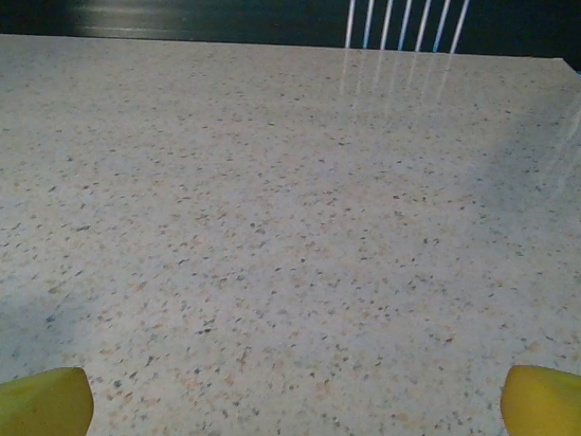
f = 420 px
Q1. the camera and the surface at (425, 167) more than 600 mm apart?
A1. no

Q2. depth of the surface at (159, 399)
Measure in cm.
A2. 17

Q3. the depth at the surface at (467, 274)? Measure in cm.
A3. 22

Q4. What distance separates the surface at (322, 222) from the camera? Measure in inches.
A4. 10

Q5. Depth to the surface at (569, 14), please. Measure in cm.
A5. 41

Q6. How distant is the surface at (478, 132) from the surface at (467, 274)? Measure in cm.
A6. 15

